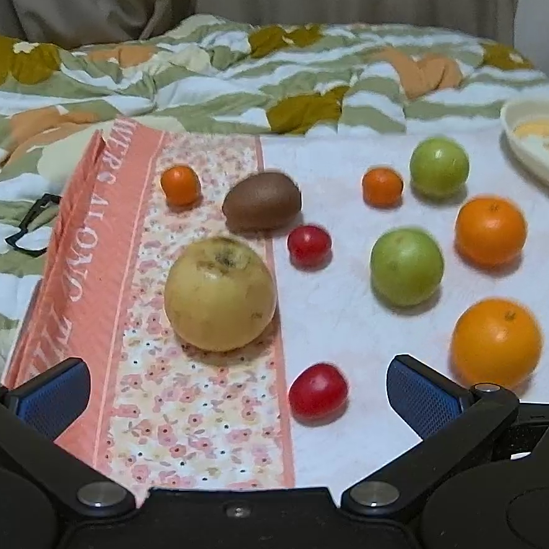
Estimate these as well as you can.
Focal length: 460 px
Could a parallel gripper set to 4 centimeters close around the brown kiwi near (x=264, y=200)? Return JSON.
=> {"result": false}
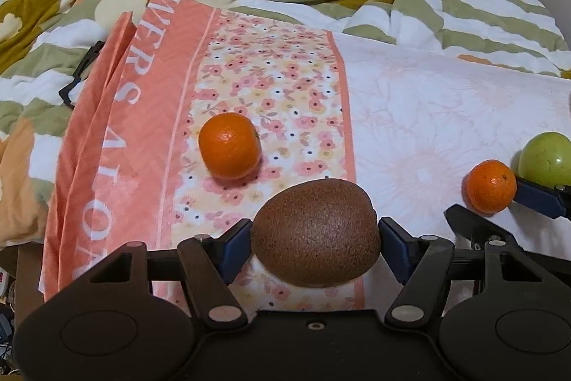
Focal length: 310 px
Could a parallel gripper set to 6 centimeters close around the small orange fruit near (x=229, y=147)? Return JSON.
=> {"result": true}
